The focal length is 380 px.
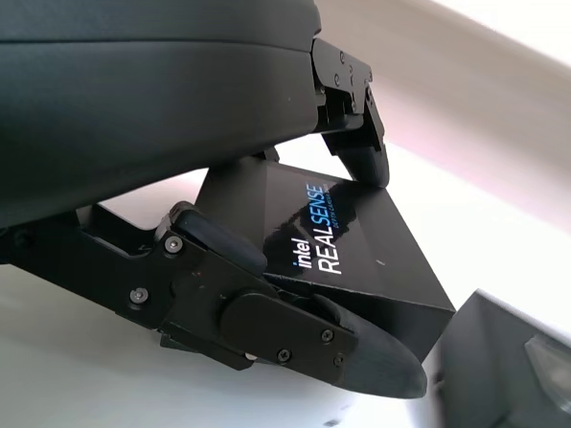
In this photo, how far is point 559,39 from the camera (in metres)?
0.42

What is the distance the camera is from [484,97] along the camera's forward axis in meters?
0.46

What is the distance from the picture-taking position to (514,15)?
418mm

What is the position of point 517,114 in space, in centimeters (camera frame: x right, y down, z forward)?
(28.6, -12.3, 45.9)

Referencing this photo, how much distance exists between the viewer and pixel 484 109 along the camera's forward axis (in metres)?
0.46

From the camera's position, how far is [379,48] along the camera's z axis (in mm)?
448

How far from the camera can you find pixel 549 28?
1.375ft

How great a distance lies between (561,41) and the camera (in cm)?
42.2

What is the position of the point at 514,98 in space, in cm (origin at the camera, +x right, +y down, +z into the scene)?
(27.9, -14.1, 45.2)

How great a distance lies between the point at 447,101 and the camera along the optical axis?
0.46 meters

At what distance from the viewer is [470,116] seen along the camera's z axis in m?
0.47
